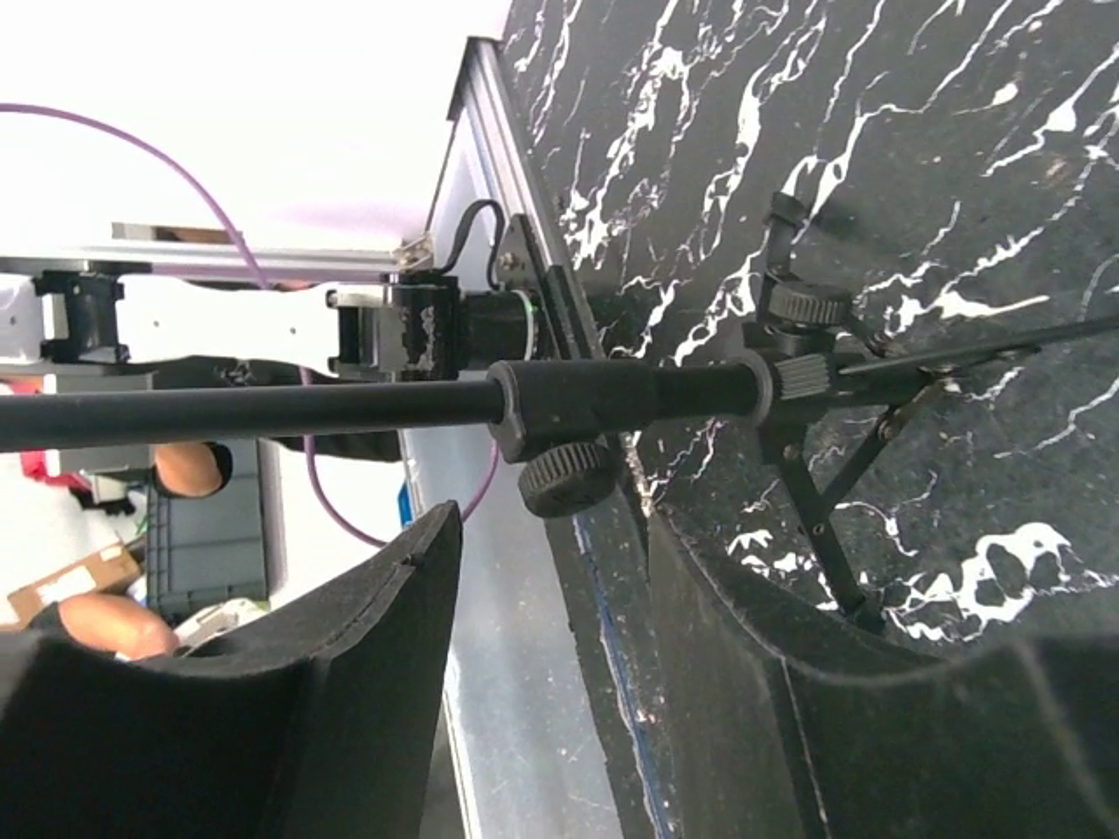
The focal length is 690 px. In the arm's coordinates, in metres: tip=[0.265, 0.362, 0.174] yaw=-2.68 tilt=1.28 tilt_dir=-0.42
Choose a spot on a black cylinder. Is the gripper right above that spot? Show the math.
Black cylinder: at (79, 420)
Going straight down, the gripper lands at: (1005, 483)
Gap right in the image ≈ -0.012 m
Gap up in the image ≈ 0.021 m
Image right, in the arm's axes = (cos(yaw), sin(yaw)) = (cos(-2.68), sin(-2.68)) = (-0.895, -0.445)
Image up, in the arm's axes = (-sin(yaw), cos(yaw)) = (0.445, -0.895)
Move = gap right × image right + gap up × image up = -0.012 × (-0.895, -0.445) + 0.021 × (0.445, -0.895) = (0.020, -0.013) m
New position = tip + move = (0.265, 0.362) + (0.020, -0.013) = (0.285, 0.349) m
Distance to move = √(0.020² + (-0.013)²) = 0.024 m
Lined up (within 0.02 m)? 0.024 ≥ 0.02, so no
